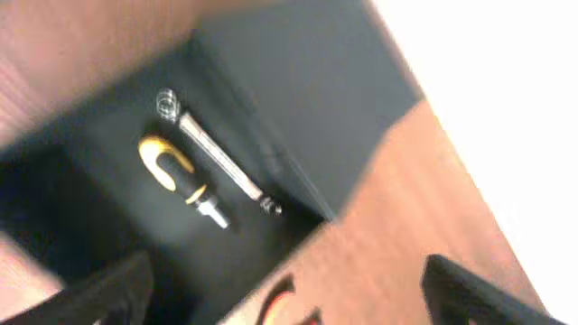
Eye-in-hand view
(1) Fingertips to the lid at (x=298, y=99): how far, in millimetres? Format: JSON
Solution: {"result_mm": 204}
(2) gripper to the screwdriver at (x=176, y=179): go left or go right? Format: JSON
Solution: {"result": "left"}
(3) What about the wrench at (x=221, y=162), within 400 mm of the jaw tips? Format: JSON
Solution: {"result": true}
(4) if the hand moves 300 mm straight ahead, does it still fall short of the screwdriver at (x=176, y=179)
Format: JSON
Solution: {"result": false}
